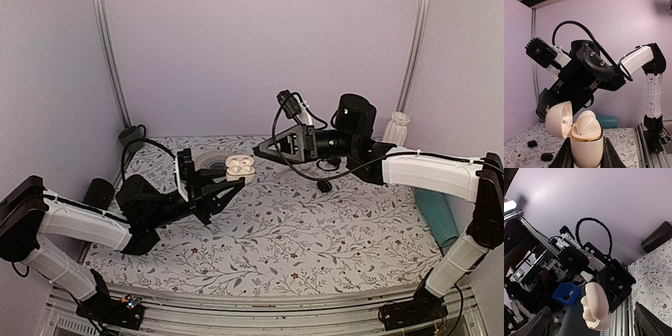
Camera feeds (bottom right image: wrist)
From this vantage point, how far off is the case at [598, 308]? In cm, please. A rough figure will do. Its depth is about 11 cm.
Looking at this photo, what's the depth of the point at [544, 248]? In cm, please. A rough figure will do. The point at [544, 248] sits about 93 cm away.
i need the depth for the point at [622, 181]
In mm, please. Around 528 mm.
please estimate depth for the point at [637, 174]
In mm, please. About 487 mm from the camera.
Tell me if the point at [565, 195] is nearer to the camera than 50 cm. No.
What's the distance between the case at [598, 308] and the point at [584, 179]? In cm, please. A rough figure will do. It comes to 63 cm.
